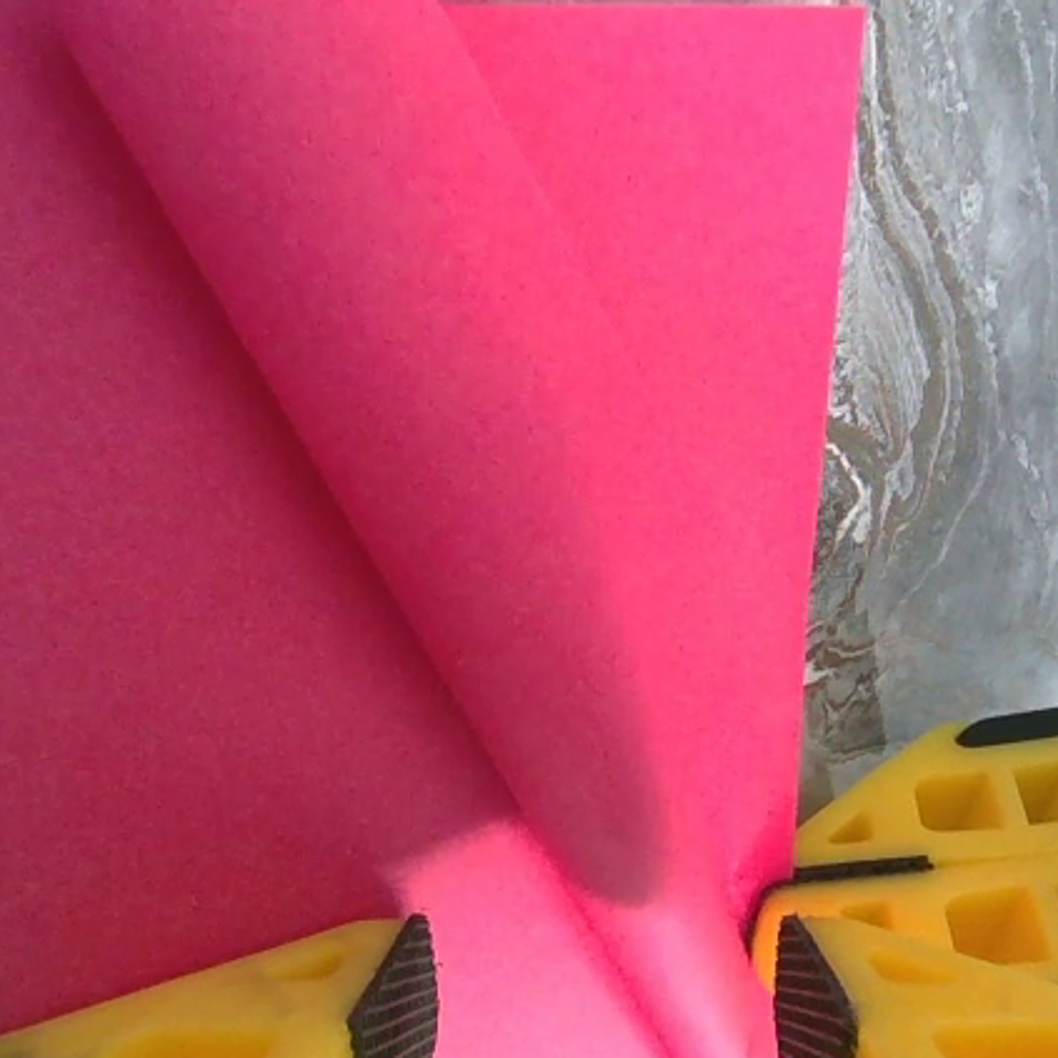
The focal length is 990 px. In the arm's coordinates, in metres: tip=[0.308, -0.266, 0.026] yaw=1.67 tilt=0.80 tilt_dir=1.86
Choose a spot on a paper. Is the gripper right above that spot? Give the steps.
Paper: pixel (406, 501)
Where the gripper would land: (522, 918)
Gap right in the image ≈ -0.015 m
Gap up in the image ≈ 0.047 m
Image right, in the arm's axes = (cos(yaw), sin(yaw)) = (cos(1.67), sin(1.67)) = (-0.099, 0.995)
Image up, in the arm's axes = (-sin(yaw), cos(yaw)) = (-0.995, -0.099)
Move = gap right * image right + gap up * image up = -0.015 * (-0.099, 0.995) + 0.047 * (-0.995, -0.099) = (-0.045, -0.020) m
New position = tip + move = (0.308, -0.266) + (-0.045, -0.020) = (0.263, -0.286) m
Length of the move = sqrt((-0.045)^2 + (-0.020)^2) = 0.049 m
Lined up (within 0.02 m)? 0.049 >= 0.02, so no
